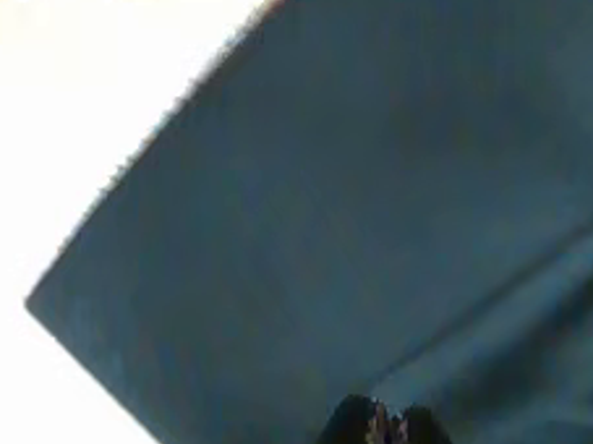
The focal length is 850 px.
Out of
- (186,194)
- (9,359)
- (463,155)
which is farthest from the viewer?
(9,359)

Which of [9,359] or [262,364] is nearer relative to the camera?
[262,364]

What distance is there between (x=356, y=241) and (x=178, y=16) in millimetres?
46

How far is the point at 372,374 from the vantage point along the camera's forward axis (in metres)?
0.14

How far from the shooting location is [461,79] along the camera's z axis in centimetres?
12.1

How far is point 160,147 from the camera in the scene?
146mm

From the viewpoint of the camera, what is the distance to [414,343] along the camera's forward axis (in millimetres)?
138

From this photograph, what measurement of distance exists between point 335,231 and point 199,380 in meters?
0.04

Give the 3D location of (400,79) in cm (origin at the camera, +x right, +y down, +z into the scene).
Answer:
(1.5, -2.1, 12.4)

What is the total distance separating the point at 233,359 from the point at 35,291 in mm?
43

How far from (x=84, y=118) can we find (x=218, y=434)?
0.203 feet

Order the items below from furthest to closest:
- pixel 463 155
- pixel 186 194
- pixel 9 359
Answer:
pixel 9 359
pixel 186 194
pixel 463 155

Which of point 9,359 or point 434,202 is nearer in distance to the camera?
point 434,202

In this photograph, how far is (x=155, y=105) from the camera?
0.475ft

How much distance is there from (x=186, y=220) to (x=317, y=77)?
0.04 metres

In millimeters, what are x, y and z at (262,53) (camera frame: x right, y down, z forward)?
(-5, -27, 134)

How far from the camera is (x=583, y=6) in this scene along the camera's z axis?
0.11 m

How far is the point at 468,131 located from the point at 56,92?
7.1 cm

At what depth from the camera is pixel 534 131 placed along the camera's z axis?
121 millimetres

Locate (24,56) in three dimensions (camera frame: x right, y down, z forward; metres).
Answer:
(-0.045, -0.028, 0.146)

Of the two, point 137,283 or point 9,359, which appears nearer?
point 137,283

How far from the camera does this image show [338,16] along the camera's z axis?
12.6cm

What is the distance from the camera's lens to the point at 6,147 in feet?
0.51
